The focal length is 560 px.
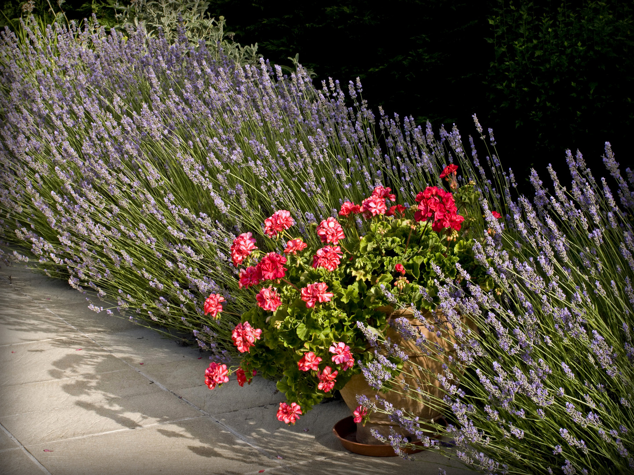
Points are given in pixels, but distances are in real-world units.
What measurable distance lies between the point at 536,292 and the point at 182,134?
3.00 m

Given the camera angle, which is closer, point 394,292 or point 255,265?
point 394,292

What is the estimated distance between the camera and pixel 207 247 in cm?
319

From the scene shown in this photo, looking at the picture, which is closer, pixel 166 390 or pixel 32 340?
pixel 166 390

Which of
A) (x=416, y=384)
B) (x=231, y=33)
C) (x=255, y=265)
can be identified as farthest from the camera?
(x=231, y=33)

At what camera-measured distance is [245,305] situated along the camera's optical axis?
3.05 meters

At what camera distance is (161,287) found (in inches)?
122

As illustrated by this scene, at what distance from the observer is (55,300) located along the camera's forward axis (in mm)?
4059

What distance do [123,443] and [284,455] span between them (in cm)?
70

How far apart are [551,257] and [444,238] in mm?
618

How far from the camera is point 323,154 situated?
11.5ft

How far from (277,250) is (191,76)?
2156mm

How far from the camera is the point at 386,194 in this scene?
8.40ft

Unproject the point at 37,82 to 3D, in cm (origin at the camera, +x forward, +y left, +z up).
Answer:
(507, 253, 141)

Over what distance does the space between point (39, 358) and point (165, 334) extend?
2.36 feet

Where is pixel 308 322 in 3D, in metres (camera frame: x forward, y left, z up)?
(2.09, 0.03, -0.32)

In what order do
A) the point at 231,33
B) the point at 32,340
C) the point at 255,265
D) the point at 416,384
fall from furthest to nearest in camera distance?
the point at 231,33
the point at 32,340
the point at 255,265
the point at 416,384

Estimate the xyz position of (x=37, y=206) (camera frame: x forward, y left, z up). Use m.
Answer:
(3.82, 1.91, 0.21)

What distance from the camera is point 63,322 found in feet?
12.0

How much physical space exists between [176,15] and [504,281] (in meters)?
5.58

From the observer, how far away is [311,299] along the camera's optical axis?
2.03 metres

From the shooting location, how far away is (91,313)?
3.84 metres

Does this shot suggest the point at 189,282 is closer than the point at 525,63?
Yes
